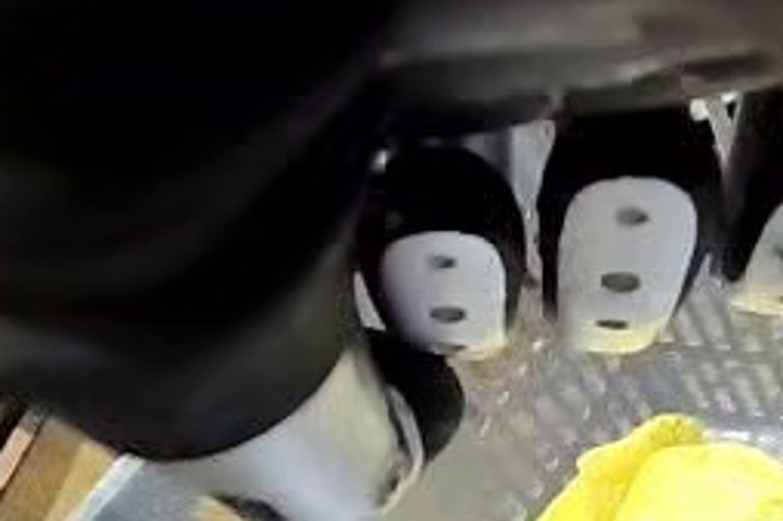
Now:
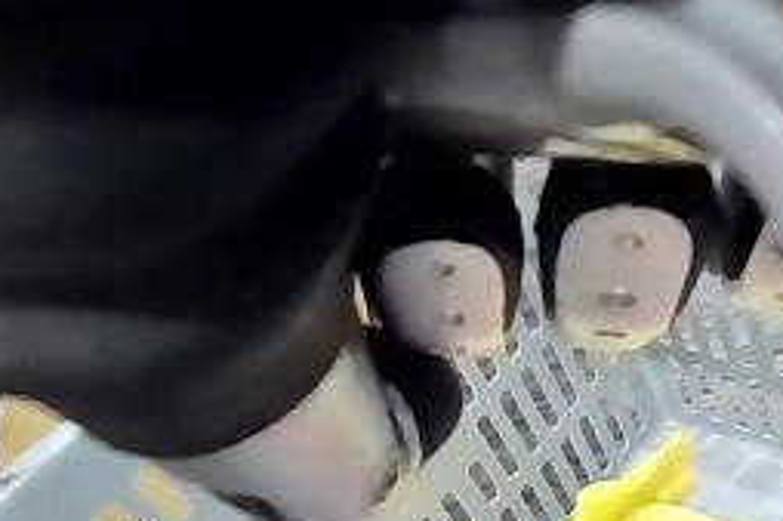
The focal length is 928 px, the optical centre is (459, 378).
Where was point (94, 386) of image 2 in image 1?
on the gripper
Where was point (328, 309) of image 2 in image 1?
on the gripper
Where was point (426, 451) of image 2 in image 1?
on the gripper
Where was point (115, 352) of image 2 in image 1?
on the gripper
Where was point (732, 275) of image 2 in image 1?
on the gripper
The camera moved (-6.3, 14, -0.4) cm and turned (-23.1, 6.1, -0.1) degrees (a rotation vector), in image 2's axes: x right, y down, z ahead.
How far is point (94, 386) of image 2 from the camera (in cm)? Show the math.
Same point in image 1: it moves with the camera, so can't triangulate
Depth by eye ≈ 7.2 cm
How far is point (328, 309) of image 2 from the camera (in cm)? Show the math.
Same point in image 1: it moves with the camera, so can't triangulate
Depth by eye ≈ 7.9 cm
